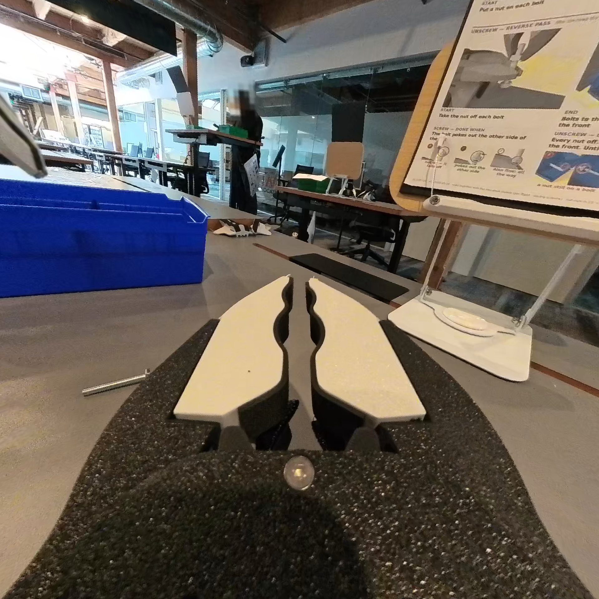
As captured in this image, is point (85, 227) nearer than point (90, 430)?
No

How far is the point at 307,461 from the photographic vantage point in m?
0.05

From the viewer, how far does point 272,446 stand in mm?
173

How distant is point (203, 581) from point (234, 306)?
0.251ft

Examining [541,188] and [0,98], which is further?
[541,188]

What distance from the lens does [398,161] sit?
1.245 feet

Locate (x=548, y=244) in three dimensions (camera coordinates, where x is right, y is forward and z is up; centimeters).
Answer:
(274.6, 277.3, 61.1)

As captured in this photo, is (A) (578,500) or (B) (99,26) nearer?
(A) (578,500)

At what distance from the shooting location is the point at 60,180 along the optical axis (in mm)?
939

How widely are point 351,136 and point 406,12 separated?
295.7 cm

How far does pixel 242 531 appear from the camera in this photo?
0.135ft

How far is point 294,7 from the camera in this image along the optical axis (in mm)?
3993

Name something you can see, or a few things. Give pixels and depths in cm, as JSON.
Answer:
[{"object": "black mat", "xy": [348, 275], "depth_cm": 52.5}, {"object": "grey table", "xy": [81, 324], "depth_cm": 26.0}, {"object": "white stand", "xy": [463, 337], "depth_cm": 34.7}, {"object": "person", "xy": [246, 146], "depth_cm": 312.9}]

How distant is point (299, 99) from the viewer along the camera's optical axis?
15.092 ft

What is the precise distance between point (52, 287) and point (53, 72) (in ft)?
25.58

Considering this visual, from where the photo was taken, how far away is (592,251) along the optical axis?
255.1 centimetres

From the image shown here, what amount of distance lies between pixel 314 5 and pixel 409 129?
5409mm

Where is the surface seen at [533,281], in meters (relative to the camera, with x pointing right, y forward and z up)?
(2.728, 2.924, 0.205)
